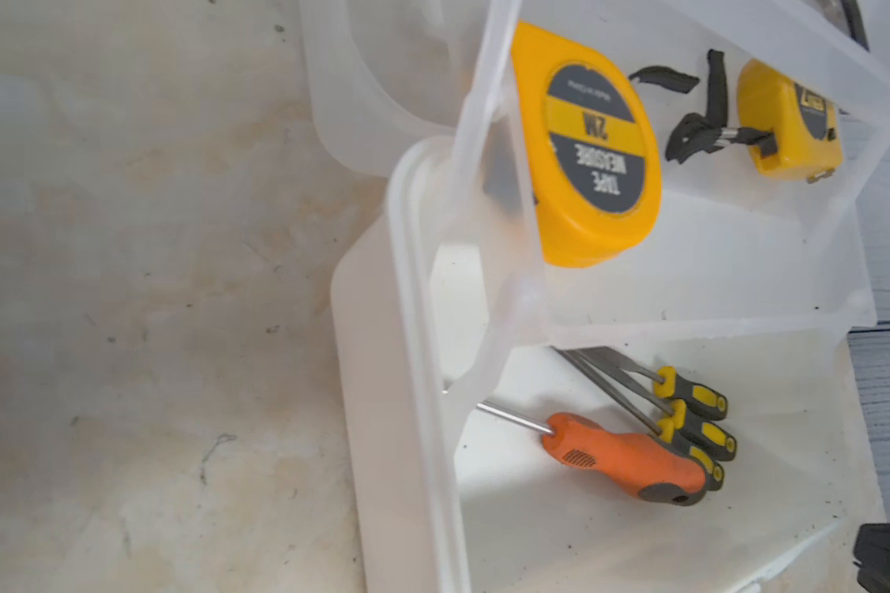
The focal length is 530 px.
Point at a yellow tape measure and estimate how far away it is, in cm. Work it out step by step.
Location: (593, 152)
Opposite edges: (574, 43), (609, 257)
Size in pixels = sqrt((609 - 574)**2 + (257 - 43)**2) = 217 px
Real size ~ 5.6 cm
Distance = focal length * real size / size in pixels = 530 * 5.6 / 217 = 13.7 cm
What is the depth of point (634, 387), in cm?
29.4
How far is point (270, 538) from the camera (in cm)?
17.3
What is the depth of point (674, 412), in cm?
30.1
